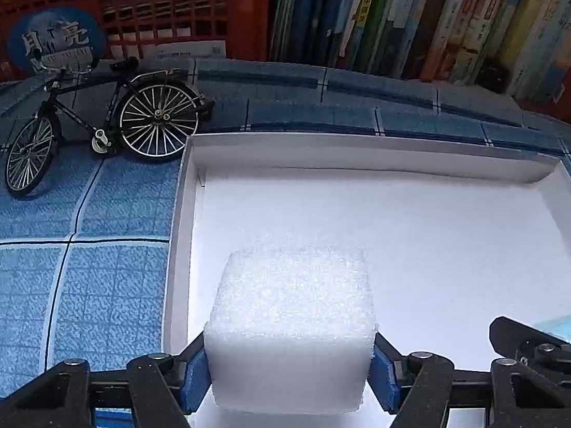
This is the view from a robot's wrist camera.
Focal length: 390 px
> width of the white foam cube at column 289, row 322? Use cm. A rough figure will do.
About 6 centimetres across.
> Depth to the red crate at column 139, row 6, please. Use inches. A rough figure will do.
Somewhere near 9 inches.
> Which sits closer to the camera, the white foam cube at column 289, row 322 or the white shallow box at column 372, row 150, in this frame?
It looks like the white foam cube is nearer.
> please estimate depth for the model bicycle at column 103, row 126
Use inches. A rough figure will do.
I'd say 10 inches.
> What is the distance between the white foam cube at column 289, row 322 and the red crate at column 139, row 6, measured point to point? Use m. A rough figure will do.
Roughly 0.27 metres in a straight line.
